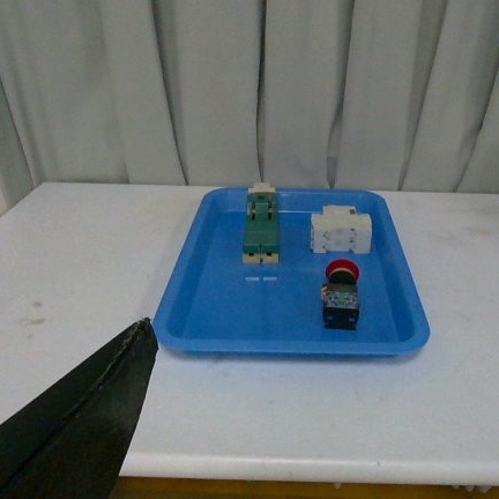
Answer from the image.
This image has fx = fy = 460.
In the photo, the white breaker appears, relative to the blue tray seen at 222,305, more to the right.
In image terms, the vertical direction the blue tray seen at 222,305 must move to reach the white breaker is up.
